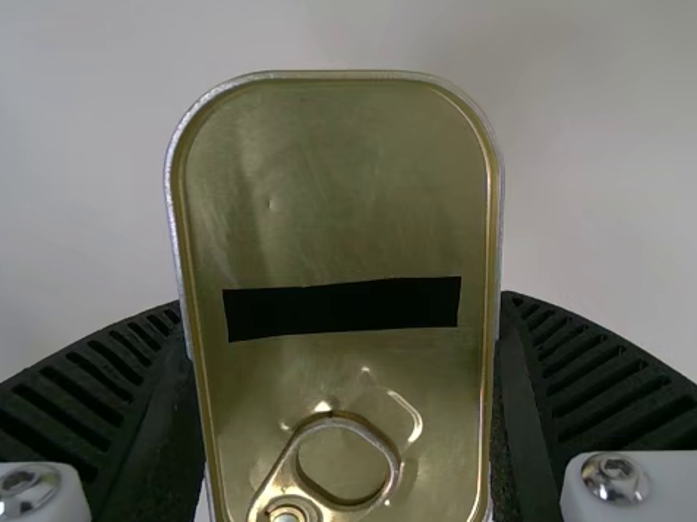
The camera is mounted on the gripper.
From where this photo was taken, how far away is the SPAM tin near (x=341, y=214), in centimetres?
The SPAM tin near (x=341, y=214) sits about 9.9 centimetres away.

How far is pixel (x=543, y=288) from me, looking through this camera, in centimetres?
Maybe 25.0 centimetres.

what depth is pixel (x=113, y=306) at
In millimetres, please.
It's 255 millimetres away.

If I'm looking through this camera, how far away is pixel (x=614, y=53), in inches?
I'd estimate 9.3 inches.

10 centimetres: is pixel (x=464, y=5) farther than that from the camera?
yes

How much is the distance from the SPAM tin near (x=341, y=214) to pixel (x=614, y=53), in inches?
roughly 7.7 inches

